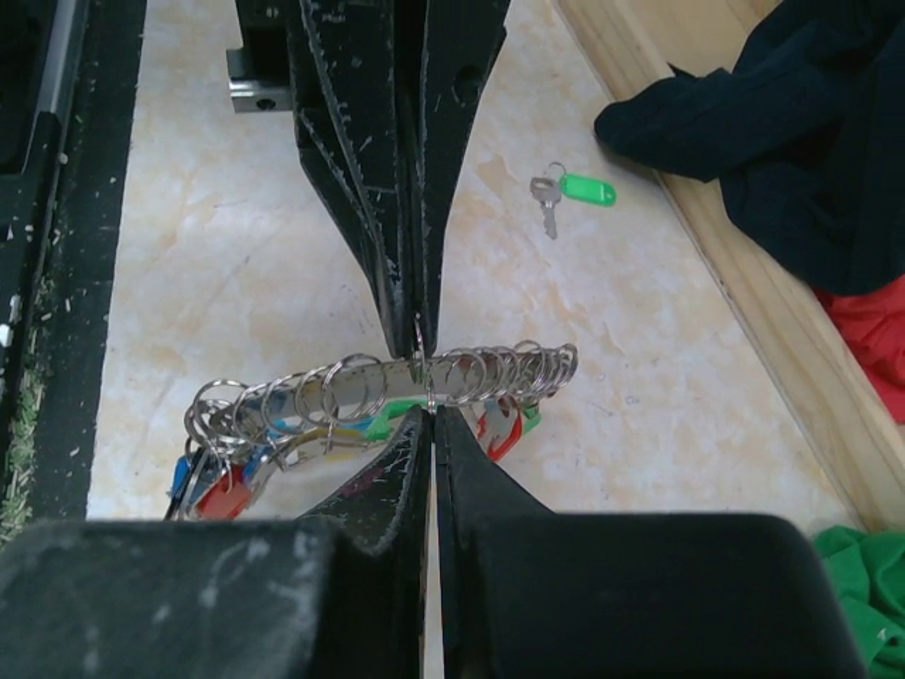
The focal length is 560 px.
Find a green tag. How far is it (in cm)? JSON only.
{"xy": [586, 190], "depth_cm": 42.6}
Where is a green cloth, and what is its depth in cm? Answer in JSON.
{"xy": [866, 565], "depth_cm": 32.0}
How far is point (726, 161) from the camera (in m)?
0.388
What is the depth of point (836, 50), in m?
0.410
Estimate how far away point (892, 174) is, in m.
0.321
